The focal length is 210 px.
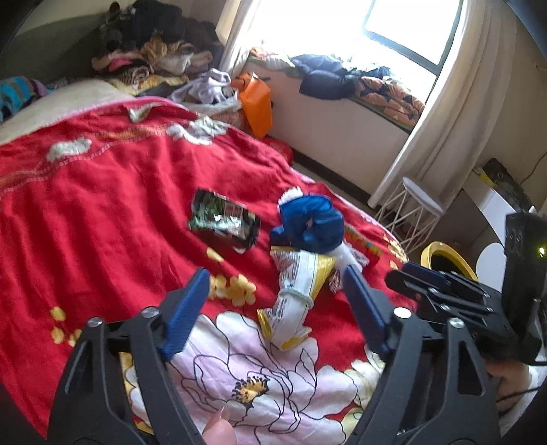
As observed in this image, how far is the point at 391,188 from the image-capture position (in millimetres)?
1141

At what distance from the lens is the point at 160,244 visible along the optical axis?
173 millimetres

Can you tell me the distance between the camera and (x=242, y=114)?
125.8cm

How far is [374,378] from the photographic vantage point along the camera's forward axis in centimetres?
13.9

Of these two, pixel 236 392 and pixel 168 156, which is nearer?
pixel 236 392

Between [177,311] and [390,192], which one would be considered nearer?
[177,311]

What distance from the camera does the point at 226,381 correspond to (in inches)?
4.23

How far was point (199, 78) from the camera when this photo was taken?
3.646 feet

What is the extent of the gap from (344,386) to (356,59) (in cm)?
199.1

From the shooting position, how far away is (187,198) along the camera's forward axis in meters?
0.240

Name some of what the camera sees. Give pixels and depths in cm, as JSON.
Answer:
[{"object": "bright blue bag", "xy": [309, 224], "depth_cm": 21.7}, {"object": "red bedspread", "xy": [102, 212], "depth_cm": 16.5}]

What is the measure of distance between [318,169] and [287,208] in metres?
1.448

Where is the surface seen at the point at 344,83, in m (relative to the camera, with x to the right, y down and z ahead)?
(0.460, -0.876, 1.113)

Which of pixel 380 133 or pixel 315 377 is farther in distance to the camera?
pixel 380 133

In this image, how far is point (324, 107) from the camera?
132.3cm

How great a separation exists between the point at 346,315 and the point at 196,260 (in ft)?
0.513

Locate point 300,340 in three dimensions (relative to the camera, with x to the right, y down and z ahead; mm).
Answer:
(23, 103, 154)

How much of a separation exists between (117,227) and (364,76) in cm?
155.8
